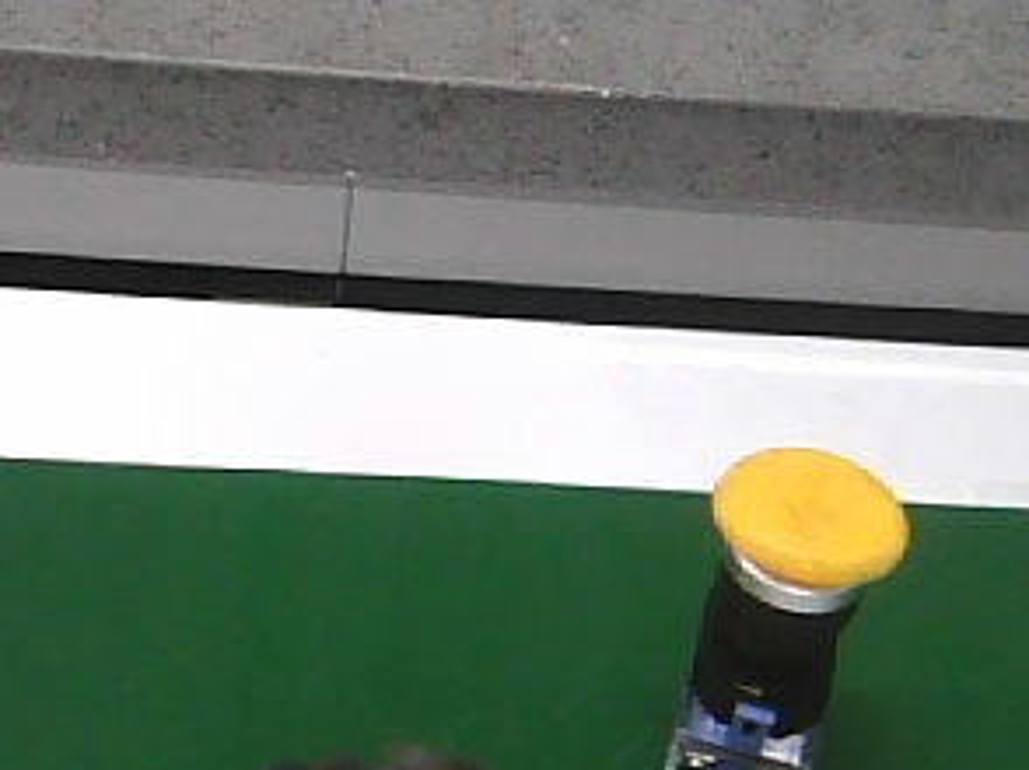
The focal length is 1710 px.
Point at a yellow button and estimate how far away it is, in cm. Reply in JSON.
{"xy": [810, 516], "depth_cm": 34.2}
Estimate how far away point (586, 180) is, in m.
0.581
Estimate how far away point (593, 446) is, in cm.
57.4
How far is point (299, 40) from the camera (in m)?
0.568
